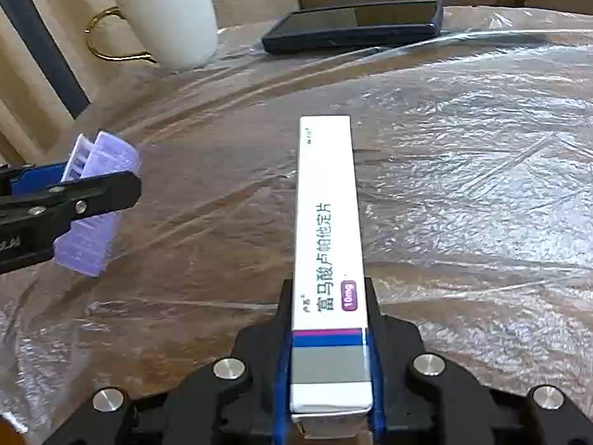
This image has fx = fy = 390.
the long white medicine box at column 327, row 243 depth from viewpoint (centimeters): 11.5
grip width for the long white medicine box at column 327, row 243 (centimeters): 2.0
